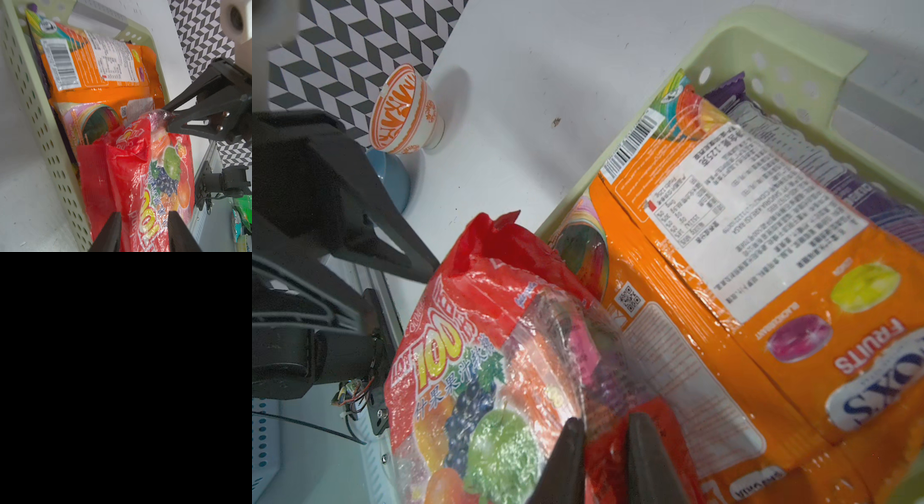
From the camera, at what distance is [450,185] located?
1.183 feet

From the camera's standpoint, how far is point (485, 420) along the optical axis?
0.349 feet

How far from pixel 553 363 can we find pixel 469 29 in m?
0.490

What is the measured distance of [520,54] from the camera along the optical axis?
1.123ft

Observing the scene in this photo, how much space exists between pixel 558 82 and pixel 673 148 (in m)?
0.221

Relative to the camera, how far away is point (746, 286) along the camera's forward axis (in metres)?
0.109

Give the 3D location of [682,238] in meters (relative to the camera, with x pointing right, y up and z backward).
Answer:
(0.041, 0.005, -0.124)

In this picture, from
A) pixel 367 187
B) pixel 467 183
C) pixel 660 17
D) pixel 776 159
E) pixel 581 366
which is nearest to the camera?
pixel 581 366

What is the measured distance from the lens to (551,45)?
32.2 cm

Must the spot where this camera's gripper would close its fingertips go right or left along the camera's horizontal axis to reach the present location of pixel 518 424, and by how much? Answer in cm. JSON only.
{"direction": "left", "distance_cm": 2.7}

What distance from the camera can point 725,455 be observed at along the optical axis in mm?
107

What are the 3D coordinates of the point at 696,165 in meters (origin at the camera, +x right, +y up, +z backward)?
(0.048, 0.035, -0.127)

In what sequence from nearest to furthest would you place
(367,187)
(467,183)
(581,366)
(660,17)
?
(581,366)
(367,187)
(660,17)
(467,183)

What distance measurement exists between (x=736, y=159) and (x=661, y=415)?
3.89 inches

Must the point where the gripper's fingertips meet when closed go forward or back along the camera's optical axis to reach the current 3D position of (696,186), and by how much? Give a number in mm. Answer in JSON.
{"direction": "forward", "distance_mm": 32}

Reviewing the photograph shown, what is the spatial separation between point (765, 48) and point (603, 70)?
184 millimetres

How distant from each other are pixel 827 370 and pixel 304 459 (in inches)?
26.35

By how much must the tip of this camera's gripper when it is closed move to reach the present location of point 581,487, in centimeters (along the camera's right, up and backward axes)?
(-0.4, 0.1, 2.8)

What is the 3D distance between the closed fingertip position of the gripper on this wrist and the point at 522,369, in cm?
3.0

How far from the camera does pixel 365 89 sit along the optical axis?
45.9 centimetres

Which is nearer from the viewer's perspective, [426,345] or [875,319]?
[875,319]

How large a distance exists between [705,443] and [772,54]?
15.5cm

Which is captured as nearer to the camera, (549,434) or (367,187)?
(549,434)

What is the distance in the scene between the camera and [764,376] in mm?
104

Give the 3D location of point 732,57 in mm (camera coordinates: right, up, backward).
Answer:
(70, 88, -142)

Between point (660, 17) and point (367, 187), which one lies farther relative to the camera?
point (660, 17)

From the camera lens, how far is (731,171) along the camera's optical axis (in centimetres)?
12.0
